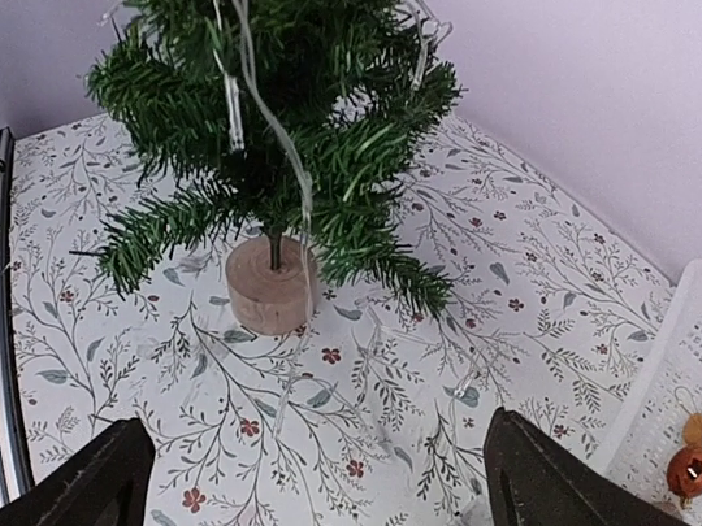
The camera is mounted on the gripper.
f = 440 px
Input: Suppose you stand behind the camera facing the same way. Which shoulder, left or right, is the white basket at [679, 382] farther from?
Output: Left
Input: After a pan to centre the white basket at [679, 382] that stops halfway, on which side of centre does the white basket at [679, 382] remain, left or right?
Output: Right
